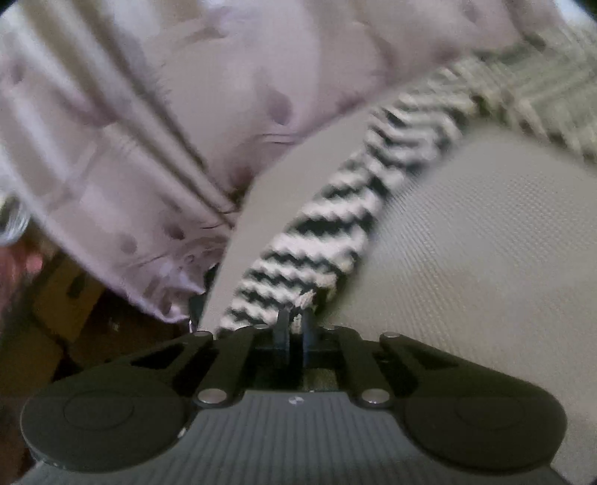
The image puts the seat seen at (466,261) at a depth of 115 mm.
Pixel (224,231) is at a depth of 594 mm.
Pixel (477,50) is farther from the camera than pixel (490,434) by 347 mm.
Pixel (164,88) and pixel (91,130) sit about 224 mm from each other.
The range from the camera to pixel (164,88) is 410 mm.
